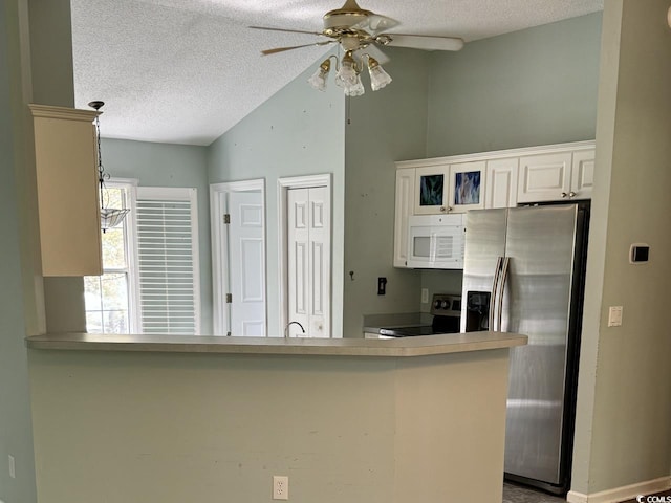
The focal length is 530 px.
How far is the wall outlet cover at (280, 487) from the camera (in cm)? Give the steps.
Opposite edges: (280, 475), (280, 500)
Physical span ≈ 11.0 cm
Apparent span = 500 - 475 = 25 px
Depth = focal length × physical span / apparent span = 530 × 11.0 / 25 = 233.2 cm
